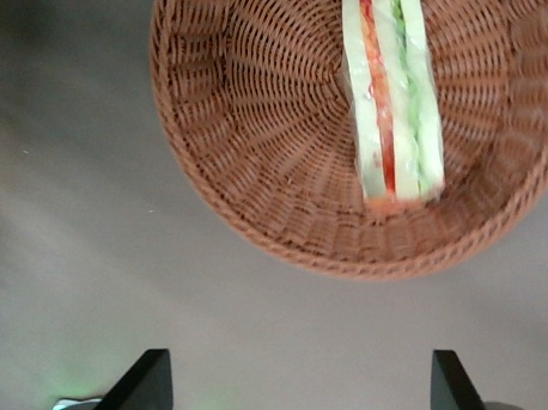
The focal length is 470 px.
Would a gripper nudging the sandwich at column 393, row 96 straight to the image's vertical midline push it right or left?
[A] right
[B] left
B
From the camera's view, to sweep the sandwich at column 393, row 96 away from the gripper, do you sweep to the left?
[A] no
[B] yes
A
